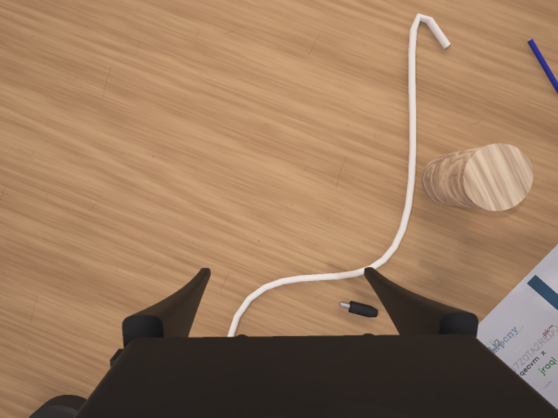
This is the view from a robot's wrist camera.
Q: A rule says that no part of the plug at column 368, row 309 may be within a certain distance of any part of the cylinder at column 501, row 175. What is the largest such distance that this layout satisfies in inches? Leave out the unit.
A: 4.8
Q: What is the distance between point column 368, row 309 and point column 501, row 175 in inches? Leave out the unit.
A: 6.6
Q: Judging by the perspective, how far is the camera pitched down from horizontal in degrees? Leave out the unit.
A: 85
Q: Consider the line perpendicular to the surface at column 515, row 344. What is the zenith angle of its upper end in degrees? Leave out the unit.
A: 0
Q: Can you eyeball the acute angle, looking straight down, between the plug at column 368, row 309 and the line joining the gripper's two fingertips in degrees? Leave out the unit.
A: 13
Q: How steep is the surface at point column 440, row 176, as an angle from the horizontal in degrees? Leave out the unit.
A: 90
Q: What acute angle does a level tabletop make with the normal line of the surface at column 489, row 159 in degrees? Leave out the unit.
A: 90
